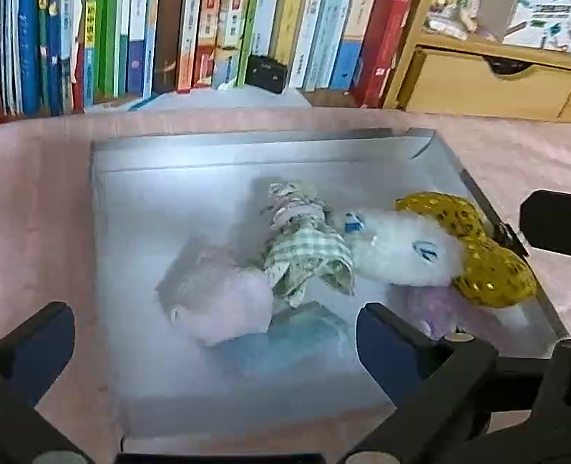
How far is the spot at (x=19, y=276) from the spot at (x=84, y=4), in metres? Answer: 0.218 metres.
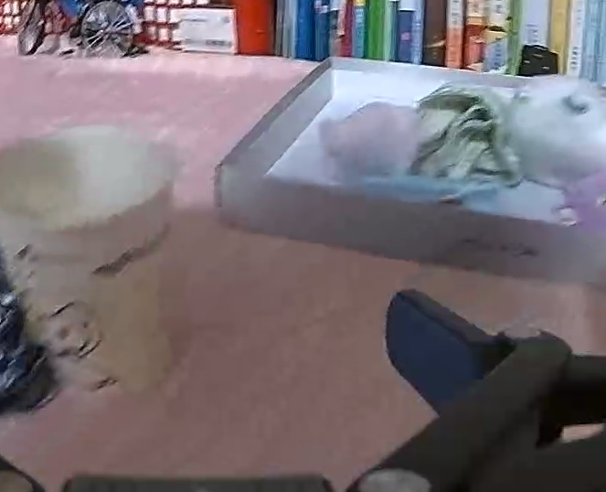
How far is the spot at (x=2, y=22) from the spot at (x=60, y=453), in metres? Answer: 0.632 metres.
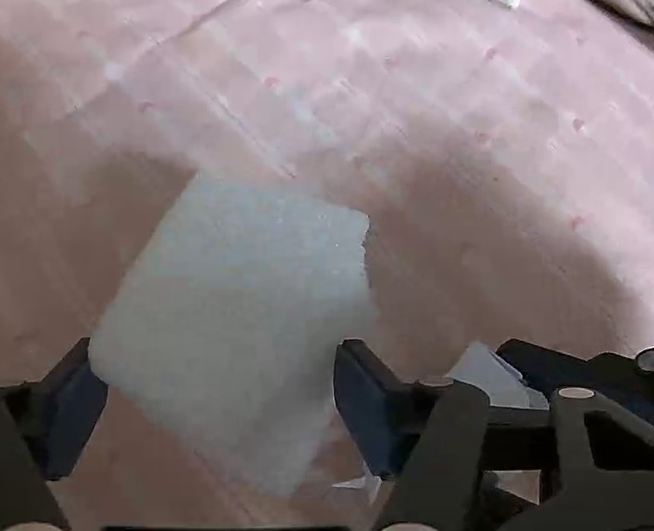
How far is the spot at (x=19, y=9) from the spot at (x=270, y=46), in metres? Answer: 0.117 metres.
